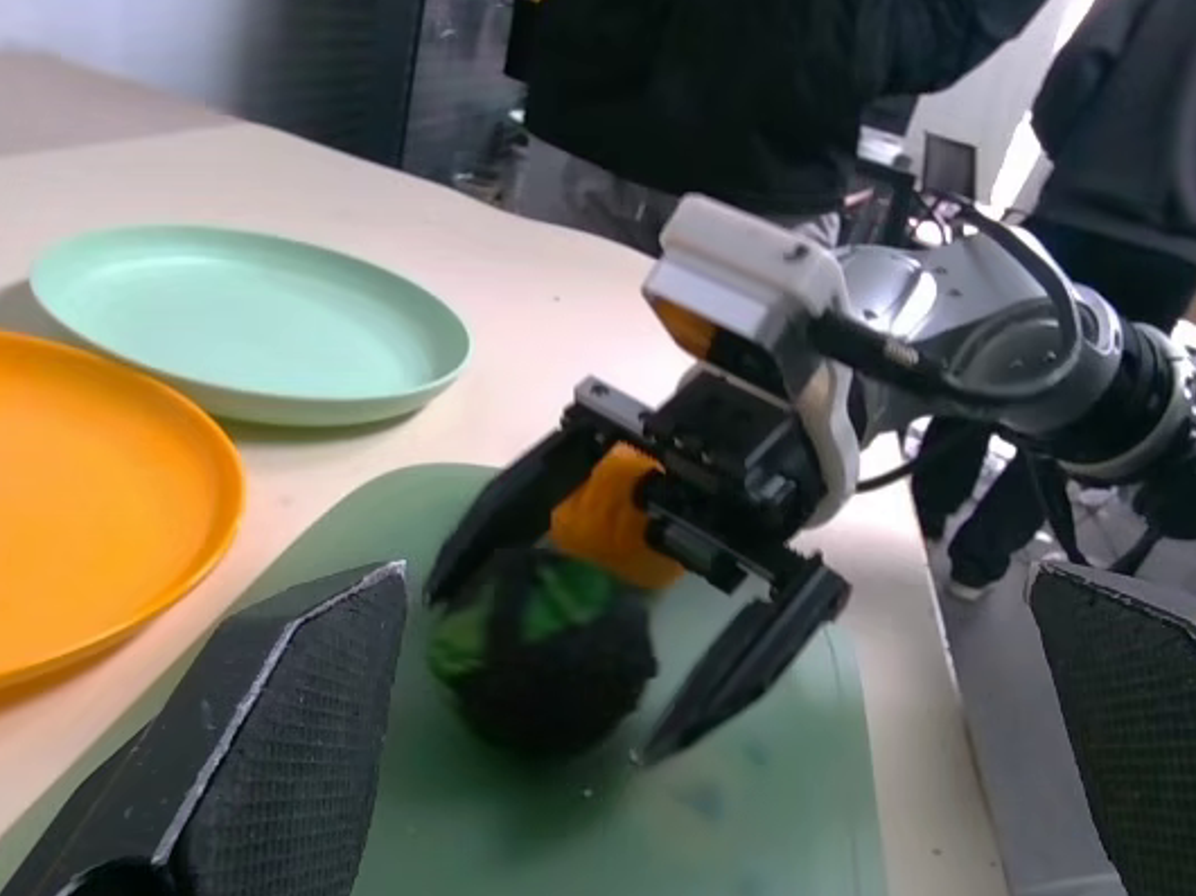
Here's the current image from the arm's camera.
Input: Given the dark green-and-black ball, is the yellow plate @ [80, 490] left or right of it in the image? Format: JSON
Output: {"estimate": "left"}
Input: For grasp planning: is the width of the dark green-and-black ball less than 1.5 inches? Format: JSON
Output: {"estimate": false}
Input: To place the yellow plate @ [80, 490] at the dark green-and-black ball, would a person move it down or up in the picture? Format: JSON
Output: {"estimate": "down"}
